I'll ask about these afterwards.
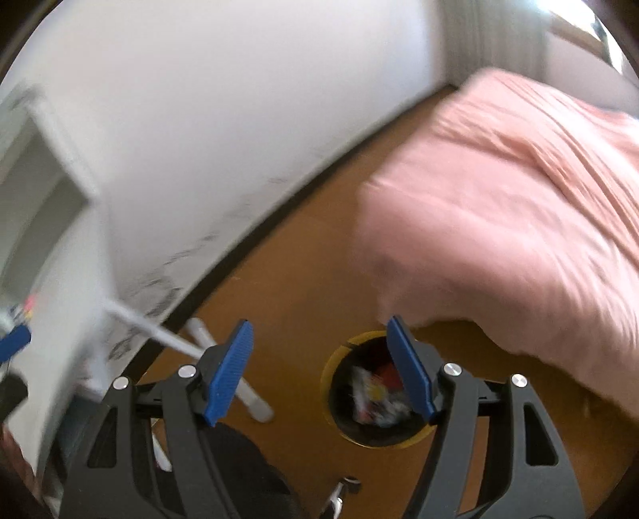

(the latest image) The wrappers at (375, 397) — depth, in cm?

53 centimeters

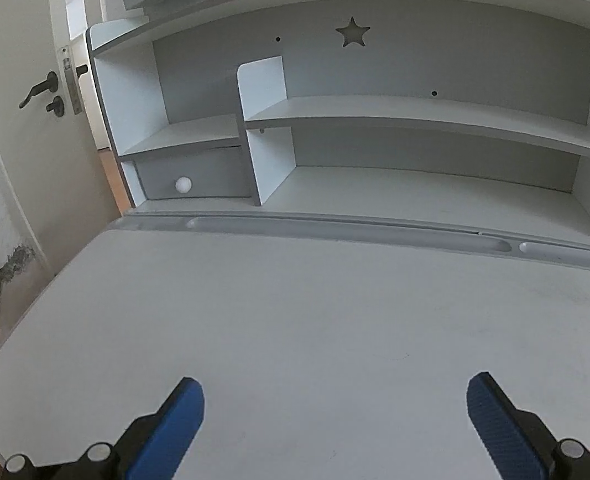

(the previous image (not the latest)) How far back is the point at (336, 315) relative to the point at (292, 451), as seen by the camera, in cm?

23 centimeters

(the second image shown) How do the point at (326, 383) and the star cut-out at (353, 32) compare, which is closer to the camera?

The point at (326, 383)

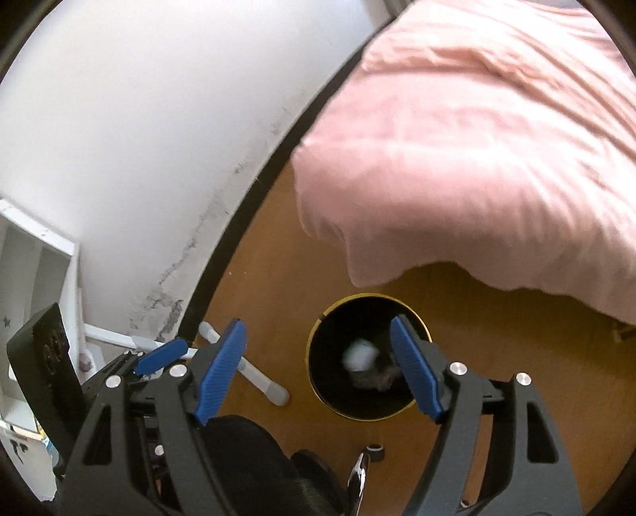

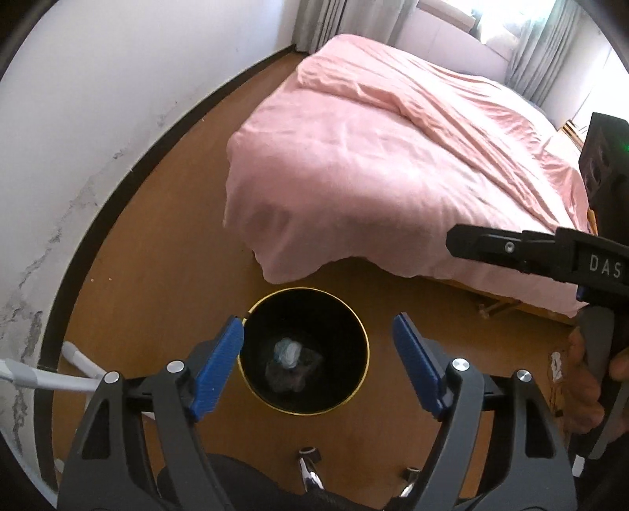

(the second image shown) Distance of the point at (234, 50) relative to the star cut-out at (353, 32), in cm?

20 centimeters

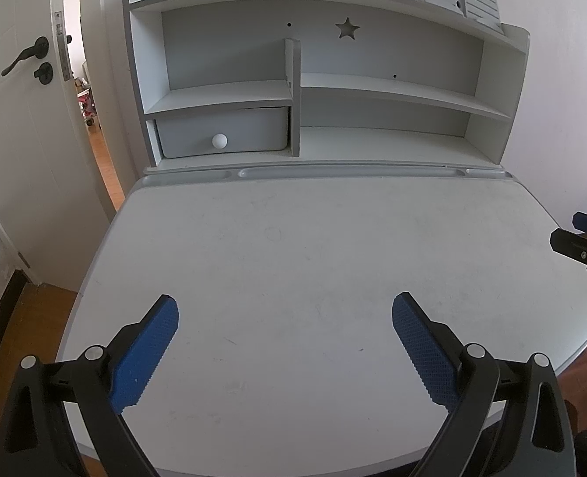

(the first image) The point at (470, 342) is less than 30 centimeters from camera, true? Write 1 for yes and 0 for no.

0

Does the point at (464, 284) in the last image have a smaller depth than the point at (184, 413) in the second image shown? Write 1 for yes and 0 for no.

0

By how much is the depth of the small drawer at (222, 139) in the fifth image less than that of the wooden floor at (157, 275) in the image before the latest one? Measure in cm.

21 centimeters

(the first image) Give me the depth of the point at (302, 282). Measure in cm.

89 centimeters

